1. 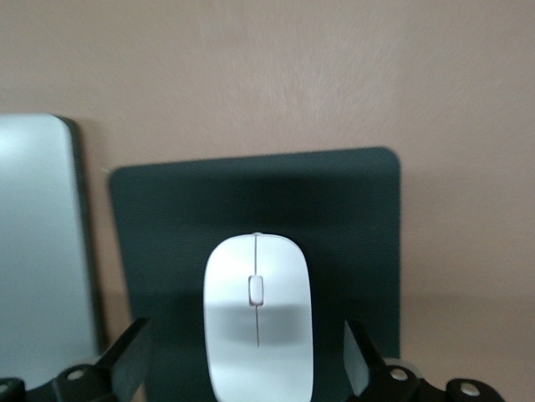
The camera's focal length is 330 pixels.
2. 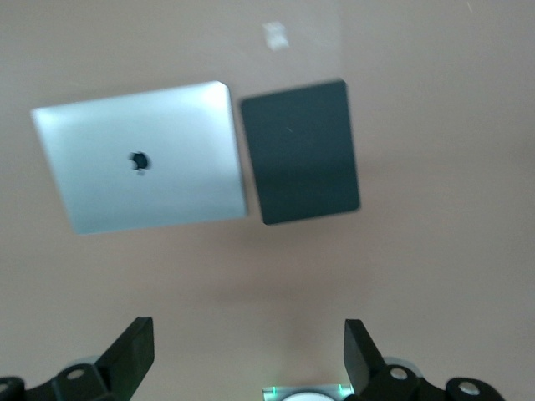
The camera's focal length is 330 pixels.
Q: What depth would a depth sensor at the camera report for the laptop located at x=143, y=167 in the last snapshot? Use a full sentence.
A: The camera is separated from the laptop located at x=143, y=167 in the last snapshot by 51.1cm.
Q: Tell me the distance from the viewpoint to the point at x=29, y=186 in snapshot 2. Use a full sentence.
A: The picture puts the point at x=29, y=186 in snapshot 2 at a depth of 54.2cm.
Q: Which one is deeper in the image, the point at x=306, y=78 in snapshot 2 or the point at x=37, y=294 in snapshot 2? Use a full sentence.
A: Ranking the point at x=37, y=294 in snapshot 2 and the point at x=306, y=78 in snapshot 2 by depth, the farther comes out as the point at x=37, y=294 in snapshot 2.
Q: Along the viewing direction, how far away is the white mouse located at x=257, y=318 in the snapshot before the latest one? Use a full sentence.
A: The distance from the camera to the white mouse located at x=257, y=318 in the snapshot before the latest one is 17.3cm.
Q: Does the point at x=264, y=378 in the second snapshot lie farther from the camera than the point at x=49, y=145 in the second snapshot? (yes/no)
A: Yes.
